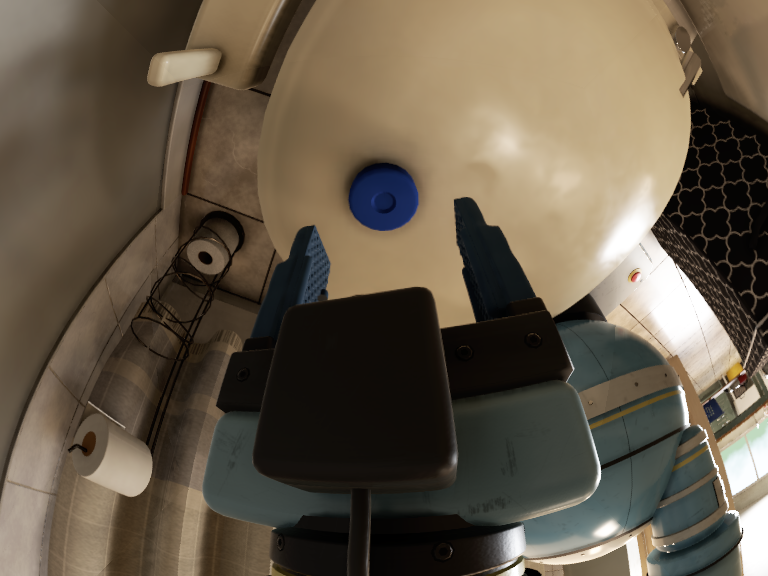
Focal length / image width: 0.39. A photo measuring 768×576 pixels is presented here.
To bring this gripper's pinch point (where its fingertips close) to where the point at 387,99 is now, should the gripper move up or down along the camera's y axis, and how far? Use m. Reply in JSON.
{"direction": "up", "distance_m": 0.081}

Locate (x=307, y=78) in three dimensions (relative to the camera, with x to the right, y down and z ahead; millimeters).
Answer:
(-45, -124, 141)

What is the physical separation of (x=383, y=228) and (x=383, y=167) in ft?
0.138

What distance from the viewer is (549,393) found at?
55 millimetres

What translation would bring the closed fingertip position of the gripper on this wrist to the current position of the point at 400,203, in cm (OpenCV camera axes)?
(0.8, -2.4, 2.7)

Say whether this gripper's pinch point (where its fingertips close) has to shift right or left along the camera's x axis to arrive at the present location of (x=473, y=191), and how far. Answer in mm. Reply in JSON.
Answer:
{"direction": "right", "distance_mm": 60}

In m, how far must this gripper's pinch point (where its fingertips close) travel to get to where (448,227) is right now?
0.075

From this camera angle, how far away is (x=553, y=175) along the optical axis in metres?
0.180

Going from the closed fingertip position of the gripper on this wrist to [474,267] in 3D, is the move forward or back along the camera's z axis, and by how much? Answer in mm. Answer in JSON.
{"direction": "back", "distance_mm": 50}

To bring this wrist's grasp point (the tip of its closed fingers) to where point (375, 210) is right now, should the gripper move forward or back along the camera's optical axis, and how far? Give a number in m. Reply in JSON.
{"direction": "forward", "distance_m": 0.031}

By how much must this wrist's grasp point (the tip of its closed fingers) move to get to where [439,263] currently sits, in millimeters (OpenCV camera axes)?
(43, 10, 81)

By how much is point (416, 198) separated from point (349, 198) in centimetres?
4.2

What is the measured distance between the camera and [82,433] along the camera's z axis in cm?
23.9

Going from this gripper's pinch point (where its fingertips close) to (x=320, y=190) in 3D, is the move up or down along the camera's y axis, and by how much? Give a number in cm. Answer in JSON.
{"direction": "up", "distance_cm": 3.7}

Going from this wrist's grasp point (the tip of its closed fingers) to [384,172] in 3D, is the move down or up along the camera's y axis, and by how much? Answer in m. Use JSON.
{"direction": "up", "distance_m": 0.040}

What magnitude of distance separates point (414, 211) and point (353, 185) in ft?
0.140

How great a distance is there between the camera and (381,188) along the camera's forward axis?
176 millimetres

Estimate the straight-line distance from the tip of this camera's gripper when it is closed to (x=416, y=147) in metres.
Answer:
0.064

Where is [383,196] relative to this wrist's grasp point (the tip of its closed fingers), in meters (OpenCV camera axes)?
(-0.002, -0.028, 0.026)

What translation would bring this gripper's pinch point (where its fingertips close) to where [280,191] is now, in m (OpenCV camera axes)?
(-0.075, -0.039, 0.037)
